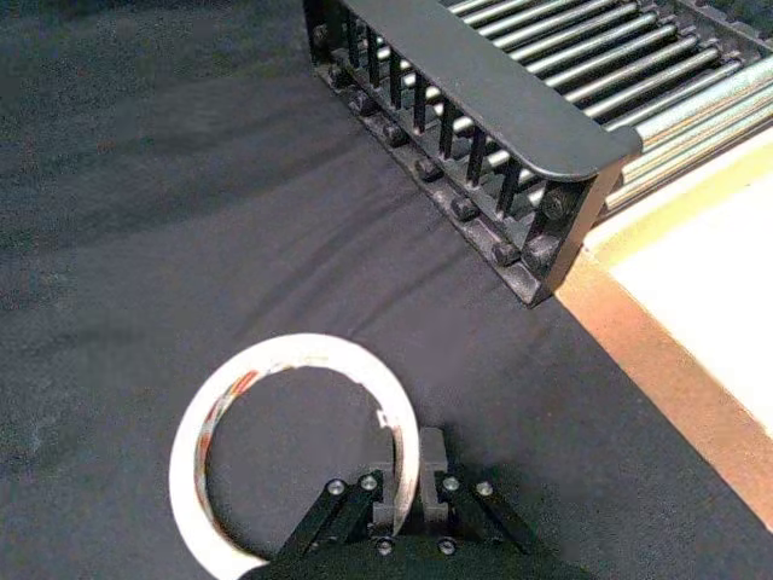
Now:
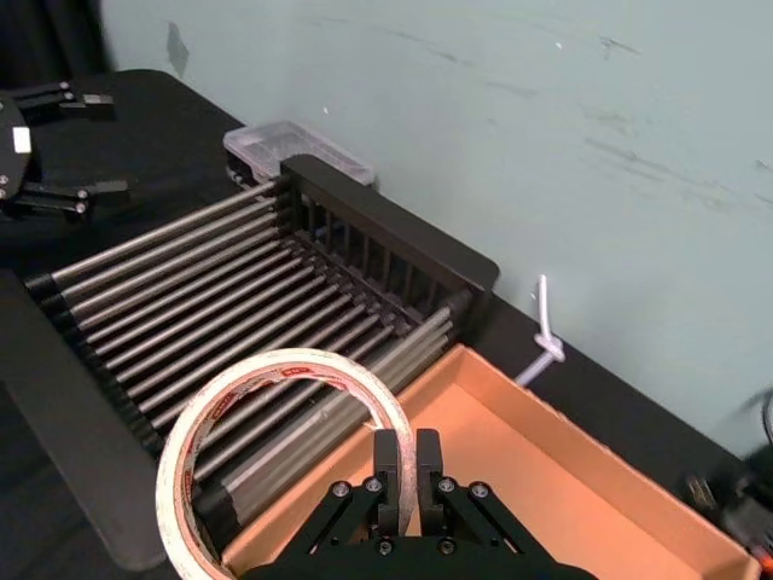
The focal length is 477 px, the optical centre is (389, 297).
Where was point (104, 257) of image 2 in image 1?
out of view
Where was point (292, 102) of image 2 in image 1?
out of view
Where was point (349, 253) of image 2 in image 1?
out of view
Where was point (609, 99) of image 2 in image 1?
out of view
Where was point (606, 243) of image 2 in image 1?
out of view
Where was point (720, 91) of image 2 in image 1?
out of view
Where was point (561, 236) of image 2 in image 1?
out of view
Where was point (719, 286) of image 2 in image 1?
out of view
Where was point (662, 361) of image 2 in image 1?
out of view
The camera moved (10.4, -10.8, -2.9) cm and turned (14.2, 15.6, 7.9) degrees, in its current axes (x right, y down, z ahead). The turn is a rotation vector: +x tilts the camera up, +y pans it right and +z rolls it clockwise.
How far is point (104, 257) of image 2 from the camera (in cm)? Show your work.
Same point in image 1: out of view, so can't triangulate
Depth by eye ≈ 32.0 cm
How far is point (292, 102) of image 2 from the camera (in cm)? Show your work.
Same point in image 1: out of view, so can't triangulate
Depth by eye ≈ 55.0 cm
